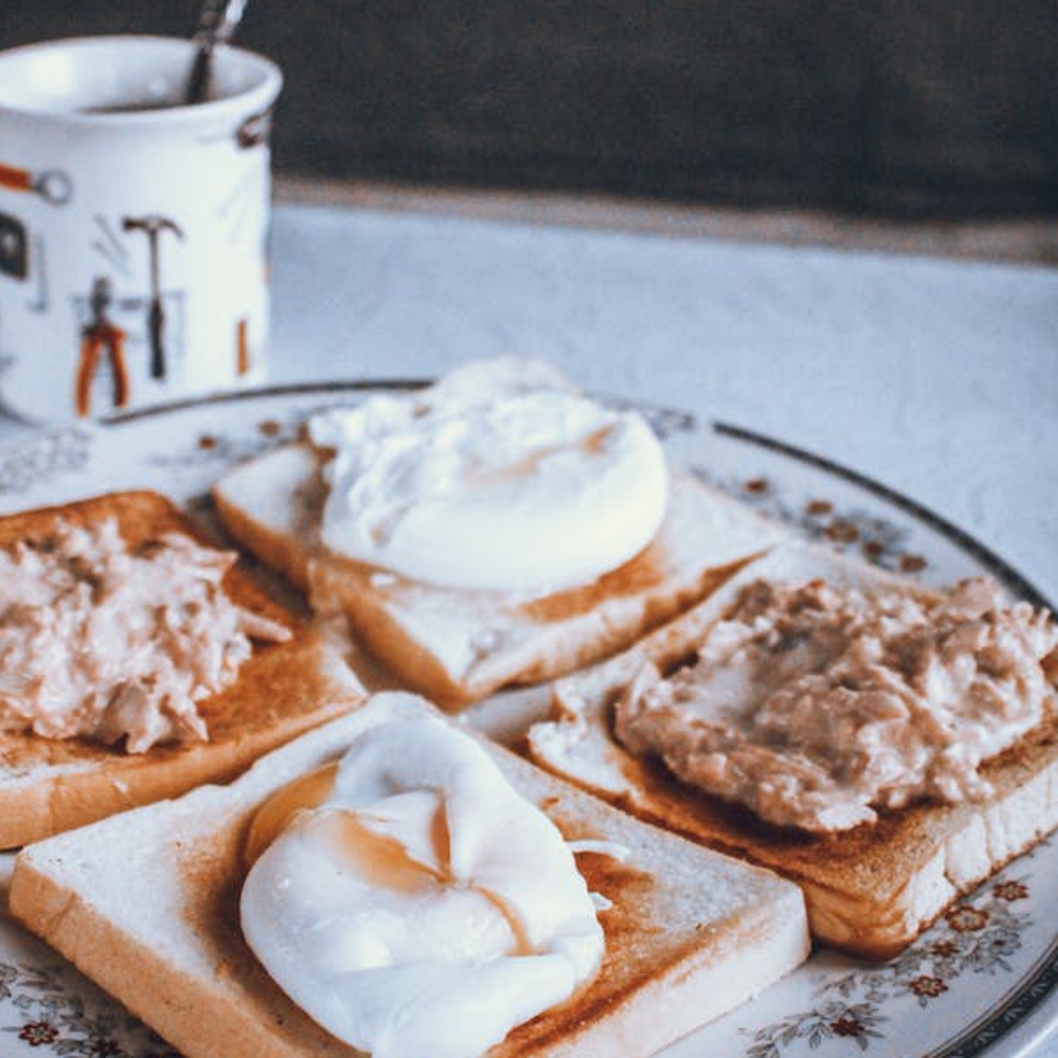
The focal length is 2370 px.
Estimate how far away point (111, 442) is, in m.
0.58
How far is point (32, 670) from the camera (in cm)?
47.4
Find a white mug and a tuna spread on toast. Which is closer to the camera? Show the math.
White mug: pixel (122, 224), depth: about 58.8 cm
Tuna spread on toast: pixel (74, 631), depth: about 48.2 cm
Comparison: 48.2 < 58.8
Answer: tuna spread on toast
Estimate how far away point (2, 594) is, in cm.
48.9
